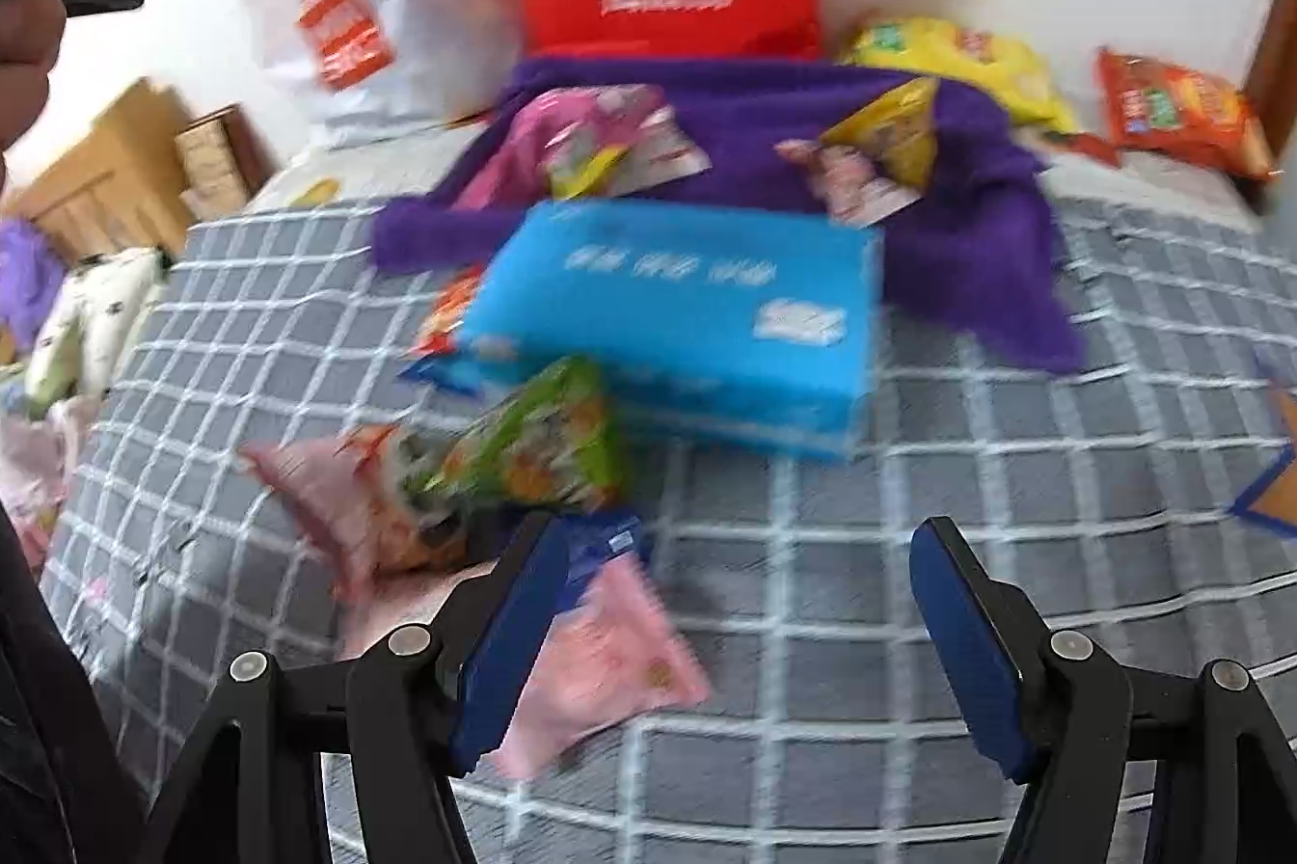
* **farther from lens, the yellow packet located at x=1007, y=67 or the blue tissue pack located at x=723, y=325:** The yellow packet.
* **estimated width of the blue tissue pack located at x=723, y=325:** 9.5 centimetres.
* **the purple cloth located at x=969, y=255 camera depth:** 25.3 centimetres.
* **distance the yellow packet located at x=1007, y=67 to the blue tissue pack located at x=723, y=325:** 37.1 centimetres.
